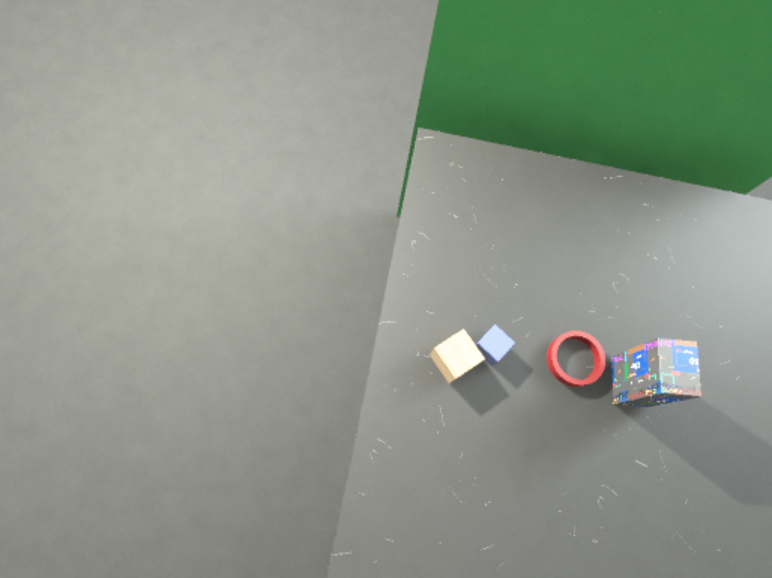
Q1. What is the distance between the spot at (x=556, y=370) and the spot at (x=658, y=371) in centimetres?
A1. 16

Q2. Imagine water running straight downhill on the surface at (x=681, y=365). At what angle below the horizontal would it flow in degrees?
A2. 0

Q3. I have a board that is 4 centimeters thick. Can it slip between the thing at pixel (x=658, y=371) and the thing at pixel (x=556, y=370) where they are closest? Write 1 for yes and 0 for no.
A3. 0

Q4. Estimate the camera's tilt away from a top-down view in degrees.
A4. 18

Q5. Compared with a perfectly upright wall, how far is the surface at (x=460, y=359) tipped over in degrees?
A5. 90

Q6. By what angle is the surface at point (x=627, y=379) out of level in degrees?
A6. 90

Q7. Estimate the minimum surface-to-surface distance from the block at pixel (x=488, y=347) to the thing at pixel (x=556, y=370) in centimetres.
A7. 7

